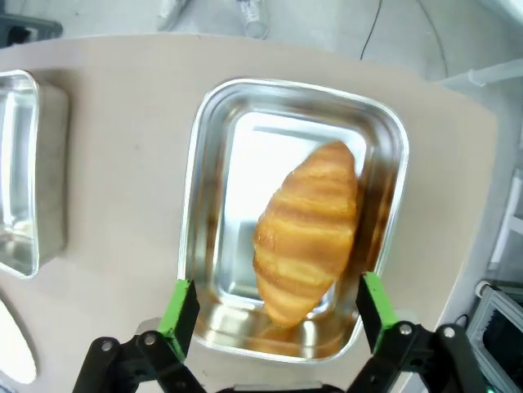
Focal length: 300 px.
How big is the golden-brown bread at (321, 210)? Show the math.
Actual span ~ 12.7 cm
Edge pixels: (264, 307), (353, 158)
Apparent span = sqrt((353 - 264)**2 + (307 - 158)**2) = 174 px
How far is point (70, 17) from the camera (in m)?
1.00
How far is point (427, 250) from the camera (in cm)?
22.7
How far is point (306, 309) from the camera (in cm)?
20.7
